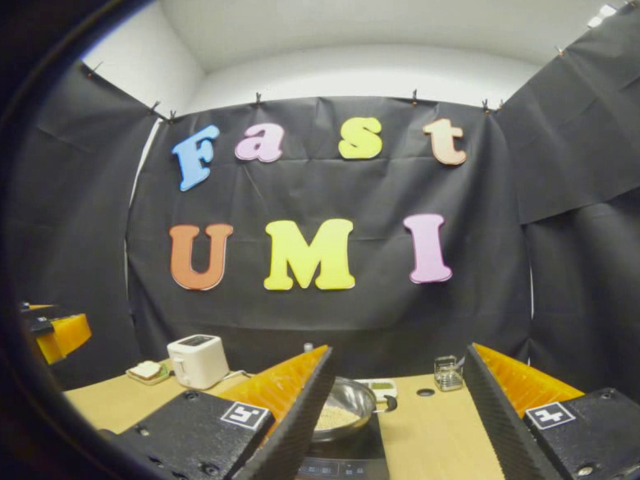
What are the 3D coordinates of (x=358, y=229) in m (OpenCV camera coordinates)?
(0.151, -0.048, 1.044)

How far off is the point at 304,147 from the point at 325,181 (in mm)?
244

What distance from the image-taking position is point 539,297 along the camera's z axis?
0.734 m

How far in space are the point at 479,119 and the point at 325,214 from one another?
0.966 metres

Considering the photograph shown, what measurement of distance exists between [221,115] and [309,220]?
0.887 metres

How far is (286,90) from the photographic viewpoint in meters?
1.312

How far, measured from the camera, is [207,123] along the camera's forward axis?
4.010 feet

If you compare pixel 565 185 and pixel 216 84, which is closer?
pixel 565 185

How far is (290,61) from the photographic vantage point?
4.657 ft

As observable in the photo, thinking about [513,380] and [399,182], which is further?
[399,182]

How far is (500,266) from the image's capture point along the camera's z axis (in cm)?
87.0

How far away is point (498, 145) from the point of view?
971 millimetres

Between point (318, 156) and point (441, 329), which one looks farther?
point (318, 156)

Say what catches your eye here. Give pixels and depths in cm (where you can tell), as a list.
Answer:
- steel pot (347, 407): 48.8 cm
- black induction cooktop (355, 461)
- sandwich (147, 371)

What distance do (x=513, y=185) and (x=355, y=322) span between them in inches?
37.73

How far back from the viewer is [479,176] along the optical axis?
97.1 cm

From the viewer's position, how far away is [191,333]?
3.165ft

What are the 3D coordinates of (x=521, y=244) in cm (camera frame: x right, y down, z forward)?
(81.8, 1.8, 85.2)
